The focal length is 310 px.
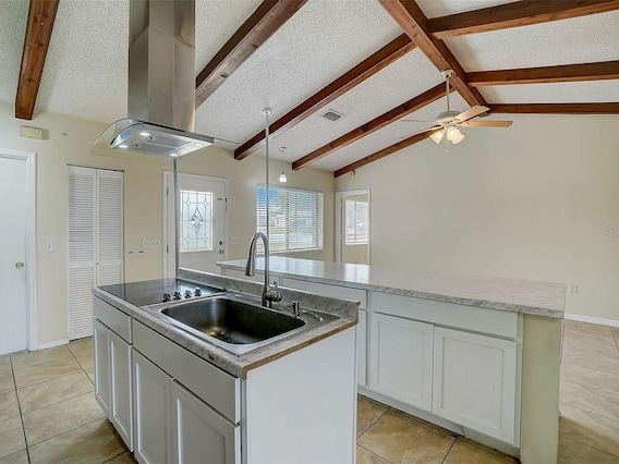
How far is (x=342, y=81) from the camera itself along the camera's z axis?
3.46 m

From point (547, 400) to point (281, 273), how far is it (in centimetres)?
184

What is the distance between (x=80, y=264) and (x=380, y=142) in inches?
190

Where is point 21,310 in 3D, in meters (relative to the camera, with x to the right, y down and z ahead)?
(-2.95, 0.81, 3.15)

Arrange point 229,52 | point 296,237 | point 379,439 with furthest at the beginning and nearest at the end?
1. point 296,237
2. point 229,52
3. point 379,439

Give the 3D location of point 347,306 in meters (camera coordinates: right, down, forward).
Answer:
(0.17, 0.34, 1.44)

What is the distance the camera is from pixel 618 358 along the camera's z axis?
314 centimetres

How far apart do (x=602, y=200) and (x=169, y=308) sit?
533cm

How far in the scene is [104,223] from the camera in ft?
11.9

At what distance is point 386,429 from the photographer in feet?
6.66

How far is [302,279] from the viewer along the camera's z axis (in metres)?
2.51

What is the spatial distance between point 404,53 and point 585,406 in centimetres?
327

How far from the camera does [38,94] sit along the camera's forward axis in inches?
115

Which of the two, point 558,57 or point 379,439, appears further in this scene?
point 558,57

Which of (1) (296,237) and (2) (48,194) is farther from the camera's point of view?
(1) (296,237)

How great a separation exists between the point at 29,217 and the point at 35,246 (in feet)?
1.00

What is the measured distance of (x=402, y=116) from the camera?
442 cm

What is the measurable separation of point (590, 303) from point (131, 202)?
6.17 metres

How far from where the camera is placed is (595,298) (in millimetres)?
4282

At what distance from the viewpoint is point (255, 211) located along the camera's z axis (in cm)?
541

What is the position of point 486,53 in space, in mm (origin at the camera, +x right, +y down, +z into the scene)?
(1812, -1826, 3247)

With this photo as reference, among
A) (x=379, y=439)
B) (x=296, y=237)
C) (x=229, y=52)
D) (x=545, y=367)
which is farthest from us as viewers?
(x=296, y=237)

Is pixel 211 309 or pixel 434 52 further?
pixel 434 52
